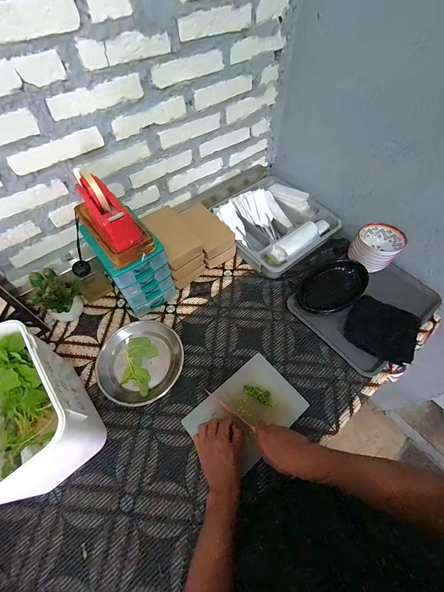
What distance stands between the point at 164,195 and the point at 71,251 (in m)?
0.309

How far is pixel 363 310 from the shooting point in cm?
67.6

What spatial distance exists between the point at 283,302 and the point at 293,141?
564 millimetres

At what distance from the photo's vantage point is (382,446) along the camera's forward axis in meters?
1.251

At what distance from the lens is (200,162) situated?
78.5 centimetres

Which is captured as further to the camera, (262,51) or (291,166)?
(291,166)

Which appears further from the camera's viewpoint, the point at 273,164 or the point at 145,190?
the point at 273,164

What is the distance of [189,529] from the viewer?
0.490m

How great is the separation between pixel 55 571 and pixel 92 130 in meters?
0.839

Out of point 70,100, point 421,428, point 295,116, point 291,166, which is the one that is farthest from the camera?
point 421,428

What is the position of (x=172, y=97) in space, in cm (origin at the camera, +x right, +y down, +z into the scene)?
(-11.6, -46.2, 60.5)

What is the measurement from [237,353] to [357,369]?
0.965 ft

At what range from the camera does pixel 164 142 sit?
667mm

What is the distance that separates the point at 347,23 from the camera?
597mm

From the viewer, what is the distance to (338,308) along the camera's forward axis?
2.297ft

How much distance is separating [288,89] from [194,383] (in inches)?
34.14

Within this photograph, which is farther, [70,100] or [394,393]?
[394,393]

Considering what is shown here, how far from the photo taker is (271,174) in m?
1.003

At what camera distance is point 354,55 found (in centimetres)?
62.1

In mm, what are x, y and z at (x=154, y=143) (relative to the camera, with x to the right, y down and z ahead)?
(-170, -384, 654)

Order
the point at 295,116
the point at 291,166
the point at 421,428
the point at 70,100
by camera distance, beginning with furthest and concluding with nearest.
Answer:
the point at 421,428 → the point at 291,166 → the point at 295,116 → the point at 70,100

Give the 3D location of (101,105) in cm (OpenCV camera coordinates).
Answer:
(-24.5, -38.7, 53.0)

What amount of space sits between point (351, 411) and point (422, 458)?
3.282 feet
